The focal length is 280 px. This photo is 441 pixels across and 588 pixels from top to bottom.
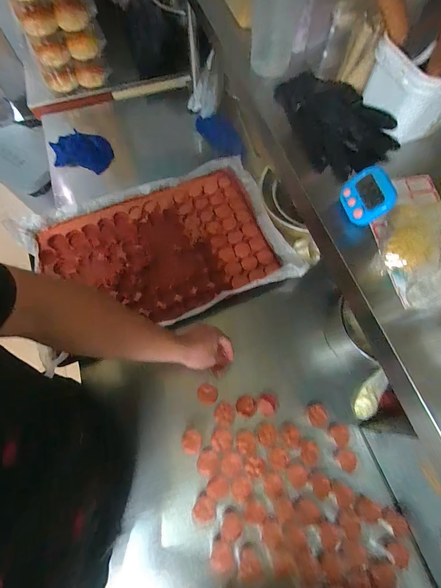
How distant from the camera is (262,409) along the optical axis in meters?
0.60

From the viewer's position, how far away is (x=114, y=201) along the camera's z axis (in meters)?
0.75

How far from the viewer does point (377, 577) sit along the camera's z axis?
1.608ft

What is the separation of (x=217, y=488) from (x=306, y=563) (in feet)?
0.64

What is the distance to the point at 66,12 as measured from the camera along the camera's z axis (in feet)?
2.53

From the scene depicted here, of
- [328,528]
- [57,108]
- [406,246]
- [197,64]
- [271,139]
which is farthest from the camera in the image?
[57,108]

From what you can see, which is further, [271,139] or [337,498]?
[271,139]

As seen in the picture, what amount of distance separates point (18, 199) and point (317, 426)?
5.110ft

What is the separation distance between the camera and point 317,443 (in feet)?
1.87

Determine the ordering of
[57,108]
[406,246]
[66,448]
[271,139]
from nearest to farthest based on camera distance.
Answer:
1. [406,246]
2. [66,448]
3. [271,139]
4. [57,108]

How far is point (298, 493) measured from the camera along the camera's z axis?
1.766 ft

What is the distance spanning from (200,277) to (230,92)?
548 mm

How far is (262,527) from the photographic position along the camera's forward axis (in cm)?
51.1

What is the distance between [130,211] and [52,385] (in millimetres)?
479

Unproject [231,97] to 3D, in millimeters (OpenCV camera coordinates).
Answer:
(31, -563, 798)

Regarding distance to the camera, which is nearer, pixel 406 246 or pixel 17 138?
pixel 406 246

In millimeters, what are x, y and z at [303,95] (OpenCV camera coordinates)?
(147, -354, 496)

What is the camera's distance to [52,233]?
739mm

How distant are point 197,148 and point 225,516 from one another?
124.7cm

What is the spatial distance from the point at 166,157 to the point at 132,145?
0.487ft

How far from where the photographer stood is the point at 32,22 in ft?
2.54

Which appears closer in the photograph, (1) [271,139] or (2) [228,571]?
(2) [228,571]

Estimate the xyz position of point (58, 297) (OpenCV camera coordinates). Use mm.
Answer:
(-212, 4, 363)
